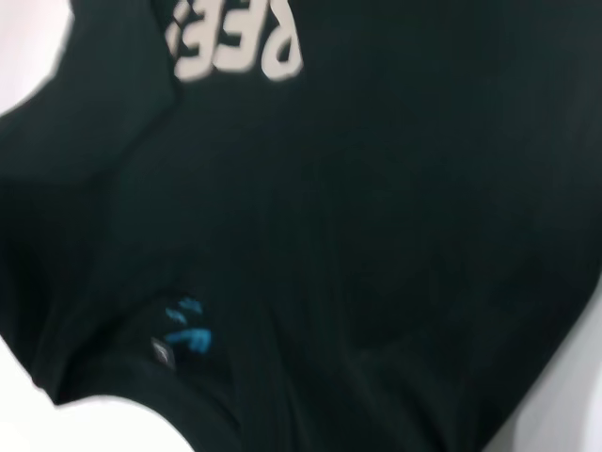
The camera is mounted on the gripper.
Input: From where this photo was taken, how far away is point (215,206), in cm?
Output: 31.5 cm.
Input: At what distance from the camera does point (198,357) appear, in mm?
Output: 294 mm.
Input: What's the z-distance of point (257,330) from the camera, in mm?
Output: 270 mm.
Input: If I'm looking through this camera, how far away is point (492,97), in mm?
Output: 219 mm.
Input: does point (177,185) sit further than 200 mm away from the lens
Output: Yes.
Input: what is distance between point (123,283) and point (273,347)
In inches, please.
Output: 5.4 in.
